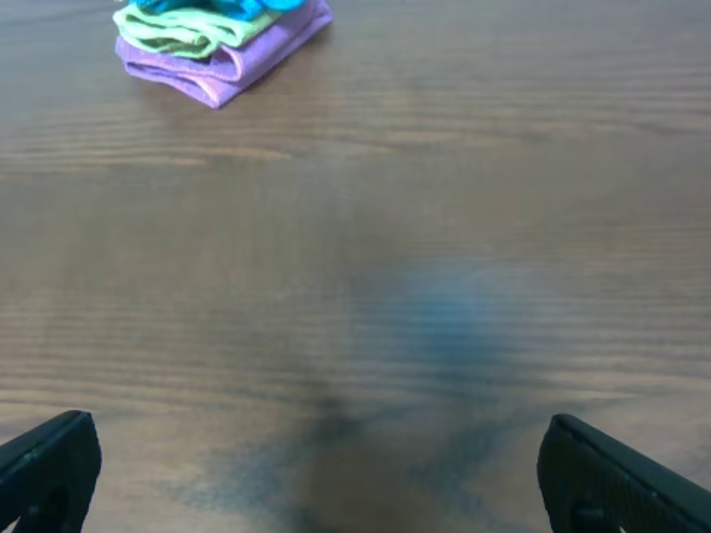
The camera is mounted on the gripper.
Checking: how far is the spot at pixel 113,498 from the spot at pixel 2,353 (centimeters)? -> 11.5
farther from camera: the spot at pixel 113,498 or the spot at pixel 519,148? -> spot at pixel 519,148
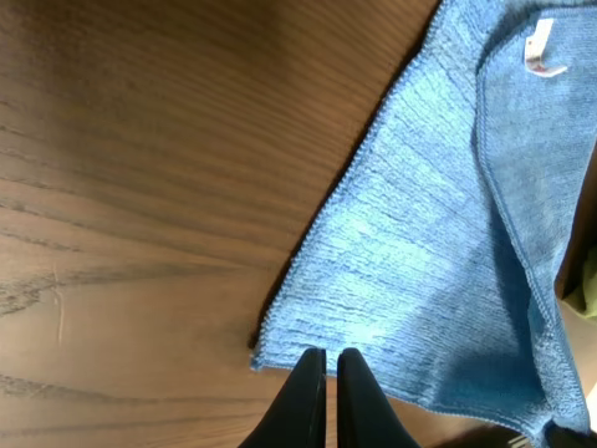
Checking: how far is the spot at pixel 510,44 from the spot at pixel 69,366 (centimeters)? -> 25.2
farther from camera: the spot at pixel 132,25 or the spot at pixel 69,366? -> spot at pixel 69,366
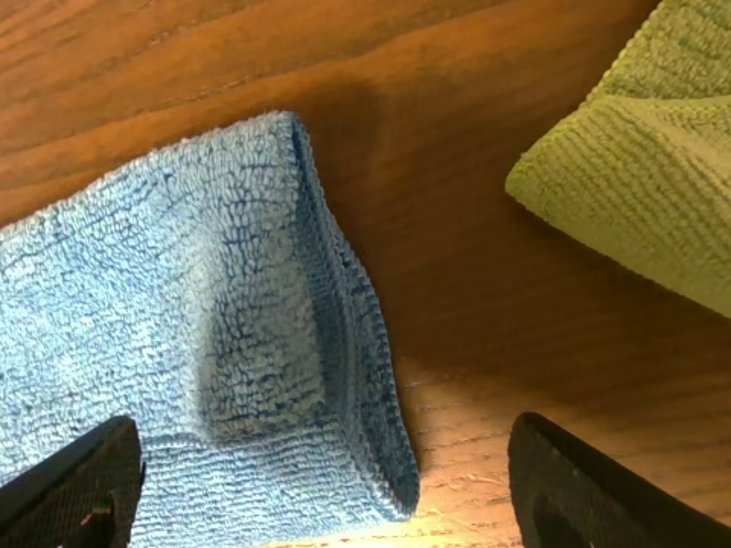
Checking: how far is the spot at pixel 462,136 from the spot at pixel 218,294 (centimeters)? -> 7.9
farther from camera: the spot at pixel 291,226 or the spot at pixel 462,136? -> spot at pixel 462,136
